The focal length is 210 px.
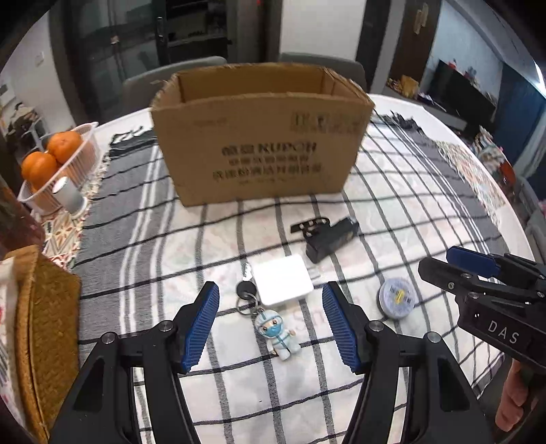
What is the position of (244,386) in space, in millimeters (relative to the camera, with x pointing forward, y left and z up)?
(164, 25, -151)

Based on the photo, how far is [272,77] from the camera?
25.3 centimetres

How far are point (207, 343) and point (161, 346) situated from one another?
144 mm

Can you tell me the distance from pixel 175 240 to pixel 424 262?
0.266 m

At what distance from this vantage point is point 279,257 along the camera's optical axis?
0.794 feet

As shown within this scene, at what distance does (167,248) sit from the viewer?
0.788ft

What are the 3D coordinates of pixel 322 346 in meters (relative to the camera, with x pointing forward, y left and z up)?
(0.189, -0.053, -0.117)

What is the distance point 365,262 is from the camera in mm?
241

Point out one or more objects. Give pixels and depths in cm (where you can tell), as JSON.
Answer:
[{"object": "small masked figurine", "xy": [277, 333], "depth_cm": 17.6}, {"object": "barcode label", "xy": [396, 298], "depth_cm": 19.8}, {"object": "checked grey-and-white tablecloth", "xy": [392, 178], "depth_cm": 33.1}, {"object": "small grey cylinder", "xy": [69, 194]}]

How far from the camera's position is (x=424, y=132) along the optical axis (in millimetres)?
479

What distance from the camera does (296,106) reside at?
0.169m

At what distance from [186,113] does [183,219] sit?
145 mm

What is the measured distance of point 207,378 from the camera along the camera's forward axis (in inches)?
6.50

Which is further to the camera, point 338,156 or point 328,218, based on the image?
point 328,218

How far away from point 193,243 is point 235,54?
1.590 metres

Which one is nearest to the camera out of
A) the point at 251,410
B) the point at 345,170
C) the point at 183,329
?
the point at 183,329

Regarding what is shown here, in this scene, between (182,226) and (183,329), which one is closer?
(183,329)

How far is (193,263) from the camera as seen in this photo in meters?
0.232
